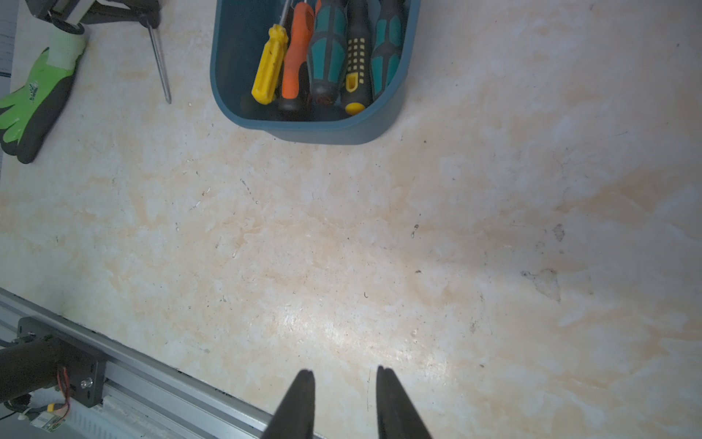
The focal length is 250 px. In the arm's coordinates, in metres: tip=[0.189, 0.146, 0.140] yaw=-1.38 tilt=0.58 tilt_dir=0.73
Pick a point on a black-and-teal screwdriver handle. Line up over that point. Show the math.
Black-and-teal screwdriver handle: at (325, 52)
Going straight down, the gripper lands at: (395, 298)
Error right in the image: about -0.043 m
Error up in the image: about 0.177 m
Image right, in the arm's axes = (cos(yaw), sin(yaw)) = (cos(-1.38), sin(-1.38)) = (0.190, -0.982)
Image up, in the arm's axes = (-sin(yaw), cos(yaw)) = (0.982, 0.190)
Move = error right * image right + error up * image up = -0.043 * (0.190, -0.982) + 0.177 * (0.982, 0.190) = (0.166, 0.076) m
Goal = tip + move = (0.189, 0.146) + (0.166, 0.076) = (0.355, 0.222) m
Distance to move = sqrt(0.166^2 + 0.076^2) = 0.183 m
Already lined up (within 0.02 m)? 0.183 >= 0.02, so no
